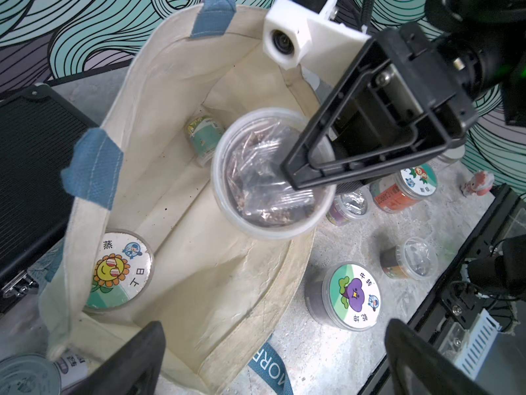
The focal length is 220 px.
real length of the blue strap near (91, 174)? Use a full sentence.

The overall length of the blue strap near (91, 174) works out to 36 mm.

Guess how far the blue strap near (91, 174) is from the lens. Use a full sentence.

The blue strap near (91, 174) has a depth from the camera of 120 mm.

